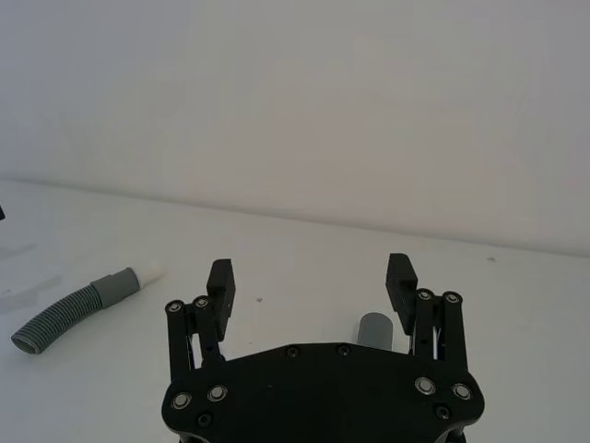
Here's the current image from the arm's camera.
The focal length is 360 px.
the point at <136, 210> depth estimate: 0.473m
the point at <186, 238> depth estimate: 0.427m
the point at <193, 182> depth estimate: 0.490m
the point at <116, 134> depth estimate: 0.478m
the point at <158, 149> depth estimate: 0.476m
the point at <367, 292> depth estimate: 0.364m
